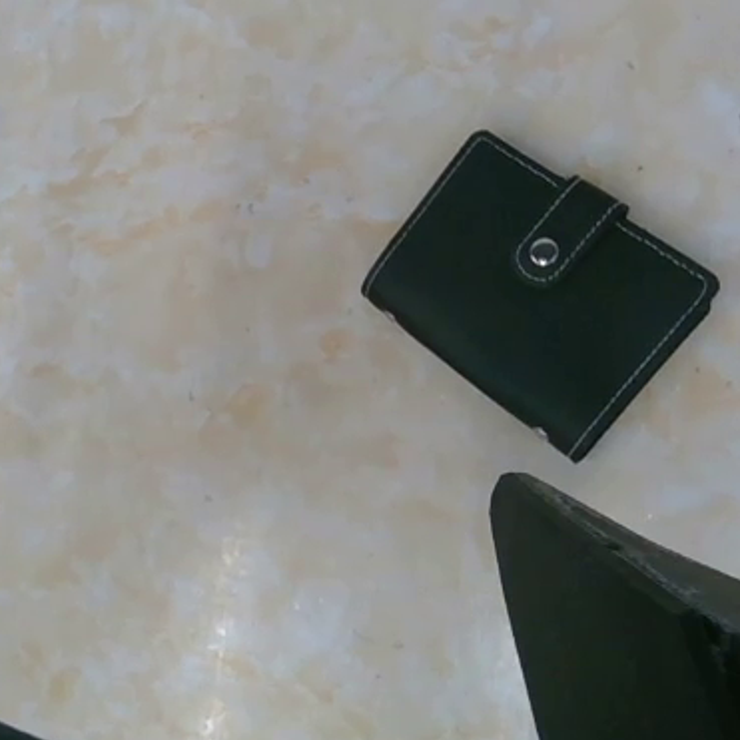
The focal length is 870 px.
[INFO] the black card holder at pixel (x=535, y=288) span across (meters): 0.10
